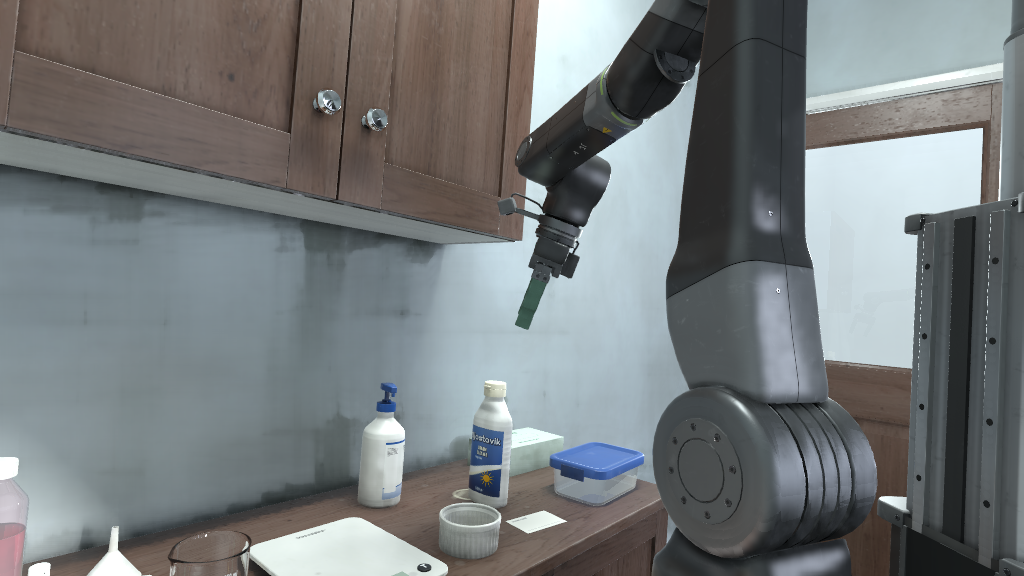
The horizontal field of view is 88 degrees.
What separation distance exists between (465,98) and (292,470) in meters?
0.707

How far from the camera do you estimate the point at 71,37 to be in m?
0.512

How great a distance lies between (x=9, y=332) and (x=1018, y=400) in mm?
1004

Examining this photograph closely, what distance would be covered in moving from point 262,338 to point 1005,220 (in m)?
0.921

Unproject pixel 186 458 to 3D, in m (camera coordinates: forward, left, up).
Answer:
(0.792, 0.485, -0.254)

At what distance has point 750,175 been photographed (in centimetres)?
39.9

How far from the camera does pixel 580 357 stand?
1593mm

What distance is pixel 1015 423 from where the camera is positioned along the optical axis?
0.380 m

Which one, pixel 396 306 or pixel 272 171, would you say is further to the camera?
pixel 396 306

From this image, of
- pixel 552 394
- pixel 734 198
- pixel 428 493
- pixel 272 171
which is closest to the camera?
pixel 734 198

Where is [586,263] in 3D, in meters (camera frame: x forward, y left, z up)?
(1.603, -0.225, 0.074)

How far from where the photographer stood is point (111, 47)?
0.536 metres

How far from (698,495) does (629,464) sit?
2.241ft

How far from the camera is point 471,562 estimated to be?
728 mm

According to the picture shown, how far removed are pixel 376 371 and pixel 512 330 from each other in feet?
1.351

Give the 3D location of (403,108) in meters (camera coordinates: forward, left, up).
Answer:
(0.811, 0.166, 0.274)

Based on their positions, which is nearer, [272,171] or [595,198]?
[272,171]

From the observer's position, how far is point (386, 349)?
3.475ft

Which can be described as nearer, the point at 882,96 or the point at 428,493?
the point at 428,493

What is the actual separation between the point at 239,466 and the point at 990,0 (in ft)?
8.304

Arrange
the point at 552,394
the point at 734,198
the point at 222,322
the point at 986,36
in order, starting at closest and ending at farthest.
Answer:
the point at 734,198
the point at 222,322
the point at 552,394
the point at 986,36

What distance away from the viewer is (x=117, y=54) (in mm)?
540

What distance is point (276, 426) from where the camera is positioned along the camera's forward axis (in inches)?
35.20
